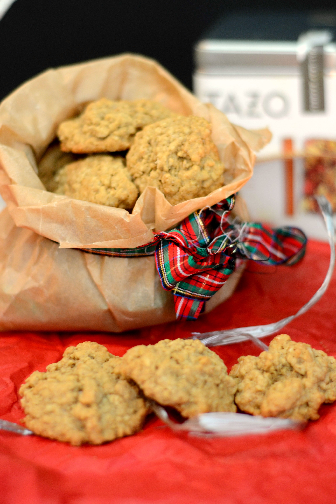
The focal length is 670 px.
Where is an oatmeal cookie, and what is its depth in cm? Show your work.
Pixel: (82, 398)
Opposite edges: (19, 393), (146, 404)
Span in the image = √((146 − 19)² + (404 − 393)²) = 127 px
True span ≈ 6.6 cm
Depth = focal length × true span / span in the image = 670 × 6.6 / 127 = 34.8 cm
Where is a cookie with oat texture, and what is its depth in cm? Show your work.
Pixel: (180, 376)
Opposite edges: (123, 356), (234, 394)
Span in the image = √((234 − 123)² + (394 − 356)²) = 117 px
True span ≈ 6.1 cm
Depth = focal length × true span / span in the image = 670 × 6.1 / 117 = 34.9 cm
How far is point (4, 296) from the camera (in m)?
0.422
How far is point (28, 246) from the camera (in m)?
0.428
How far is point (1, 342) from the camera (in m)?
0.429
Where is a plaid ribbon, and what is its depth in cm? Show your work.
Pixel: (212, 253)
Opposite edges: (80, 249), (304, 235)
Span in the image = √((304 − 80)² + (249 − 235)²) = 224 px
True span ≈ 13.7 cm
Depth = focal length × true span / span in the image = 670 × 13.7 / 224 = 41.0 cm
